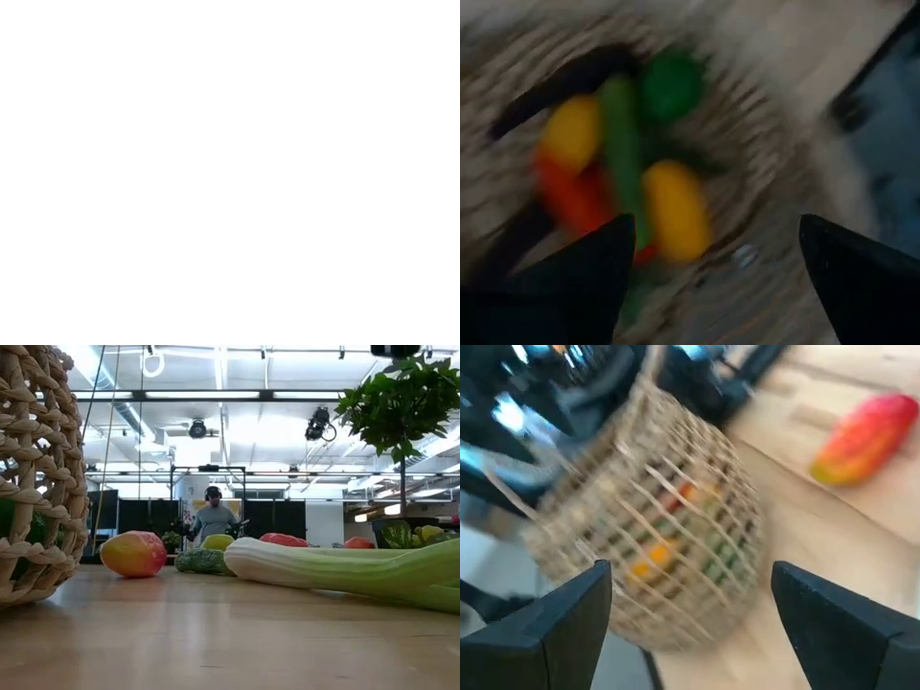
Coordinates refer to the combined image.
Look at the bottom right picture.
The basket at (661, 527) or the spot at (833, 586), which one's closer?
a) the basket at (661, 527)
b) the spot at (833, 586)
b)
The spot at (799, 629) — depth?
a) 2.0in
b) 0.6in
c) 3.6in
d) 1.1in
c)
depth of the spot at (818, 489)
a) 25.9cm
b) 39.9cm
b)
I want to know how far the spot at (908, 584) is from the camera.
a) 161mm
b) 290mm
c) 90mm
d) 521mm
b)
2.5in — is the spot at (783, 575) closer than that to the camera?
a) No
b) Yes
a)
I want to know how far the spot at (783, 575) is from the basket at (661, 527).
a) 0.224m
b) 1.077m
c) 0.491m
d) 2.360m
a)
